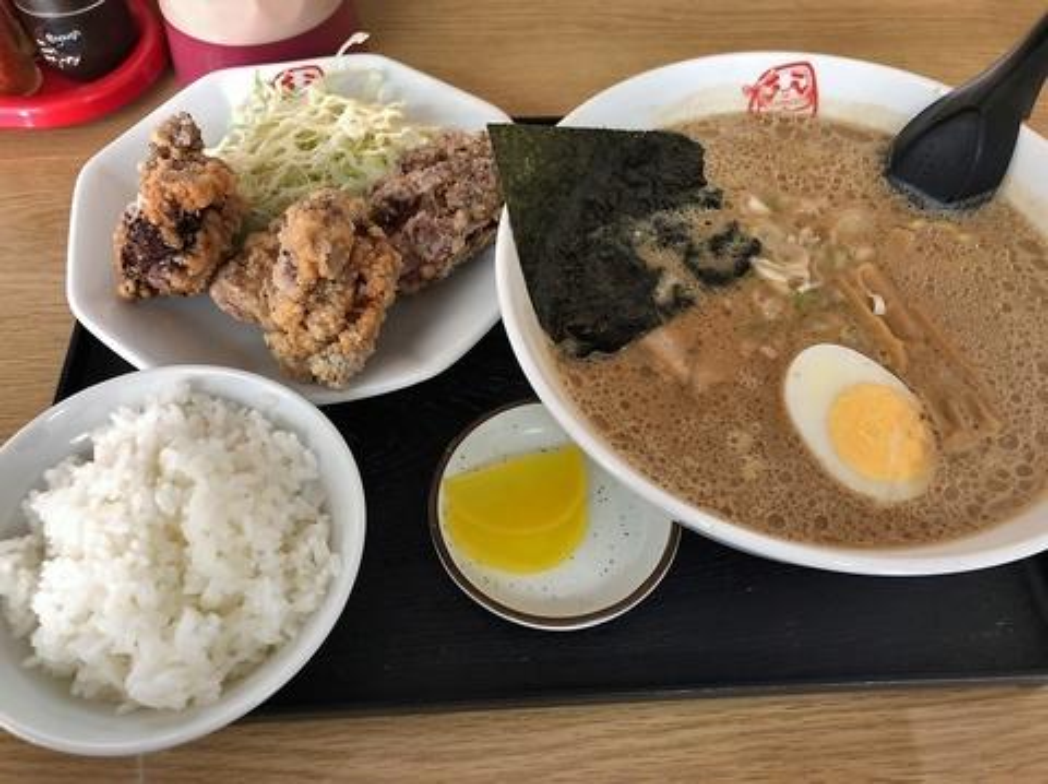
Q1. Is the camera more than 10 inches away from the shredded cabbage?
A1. yes

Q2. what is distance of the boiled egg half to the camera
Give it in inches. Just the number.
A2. 19.5

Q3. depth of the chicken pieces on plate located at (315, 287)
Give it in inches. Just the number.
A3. 20.5

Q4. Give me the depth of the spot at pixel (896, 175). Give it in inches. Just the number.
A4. 21.8

